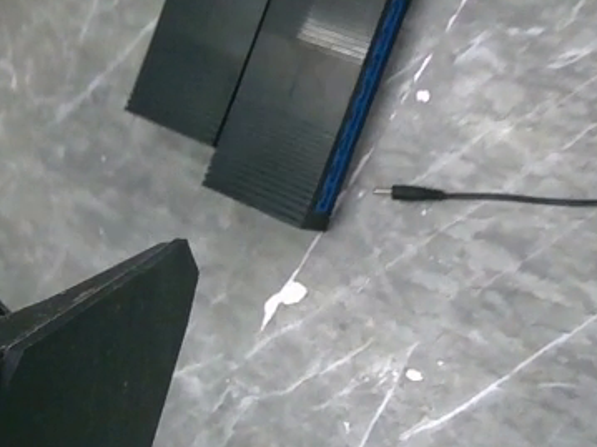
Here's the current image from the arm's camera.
Quick one: the spot at (444, 301) nearer the lens than the spot at (82, 122)? Return JSON.

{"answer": true}

Can you tell how far the spot at (536, 326) is from the camera? (Unit: cm) Return JSON.

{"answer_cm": 33.8}

Quick one: depth of the spot at (226, 105)? (Unit: cm) Return JSON.

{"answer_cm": 39.4}

